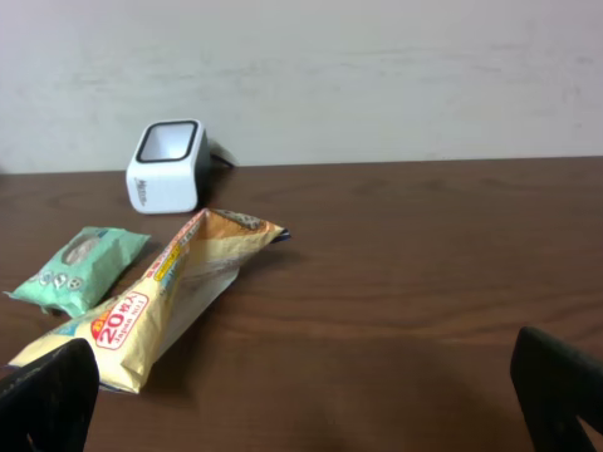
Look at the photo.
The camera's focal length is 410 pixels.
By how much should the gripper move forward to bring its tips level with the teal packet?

22.9cm

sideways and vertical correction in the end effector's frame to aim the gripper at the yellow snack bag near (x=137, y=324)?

9.8cm to the left; 8.8cm down

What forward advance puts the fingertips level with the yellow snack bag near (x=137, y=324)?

12.8cm

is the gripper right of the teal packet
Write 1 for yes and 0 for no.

1

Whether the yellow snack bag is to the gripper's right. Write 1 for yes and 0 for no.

0

